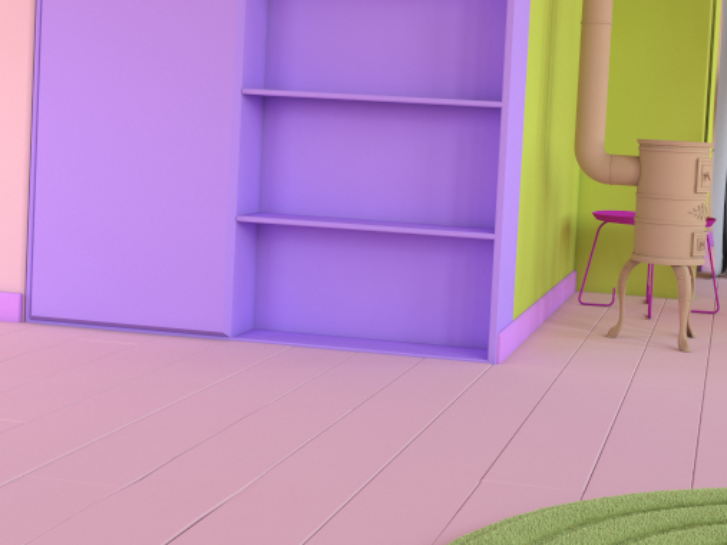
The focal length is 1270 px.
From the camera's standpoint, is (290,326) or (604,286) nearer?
(290,326)

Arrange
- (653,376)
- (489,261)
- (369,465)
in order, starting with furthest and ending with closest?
(489,261) > (653,376) > (369,465)

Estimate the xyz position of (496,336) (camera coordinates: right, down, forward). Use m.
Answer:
(0.48, 0.23, 4.54)

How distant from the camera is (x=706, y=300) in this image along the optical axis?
6471mm

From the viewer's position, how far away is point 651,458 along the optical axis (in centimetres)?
335

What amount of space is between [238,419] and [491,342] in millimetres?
1224

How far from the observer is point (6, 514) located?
2770 millimetres

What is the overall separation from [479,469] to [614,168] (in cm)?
222

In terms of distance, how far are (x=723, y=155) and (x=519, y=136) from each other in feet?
10.6

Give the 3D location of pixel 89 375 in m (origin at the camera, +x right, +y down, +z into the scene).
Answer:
(-0.85, 0.32, 4.15)

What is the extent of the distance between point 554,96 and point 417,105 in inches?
37.4

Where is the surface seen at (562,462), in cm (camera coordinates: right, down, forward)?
(51, 49, 327)

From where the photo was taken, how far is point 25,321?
200 inches

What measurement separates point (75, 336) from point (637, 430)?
2.18 meters

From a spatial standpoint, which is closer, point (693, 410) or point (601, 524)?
point (601, 524)

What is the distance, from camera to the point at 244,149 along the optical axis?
4.80 meters

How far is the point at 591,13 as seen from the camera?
16.5 feet

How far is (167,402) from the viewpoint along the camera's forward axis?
12.5ft

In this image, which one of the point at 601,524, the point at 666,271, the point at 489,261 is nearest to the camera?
the point at 601,524

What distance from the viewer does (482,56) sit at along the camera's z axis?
4.68m

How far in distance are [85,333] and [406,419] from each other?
1662mm

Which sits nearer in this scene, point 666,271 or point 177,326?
point 177,326

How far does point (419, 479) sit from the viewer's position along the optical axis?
3093 millimetres
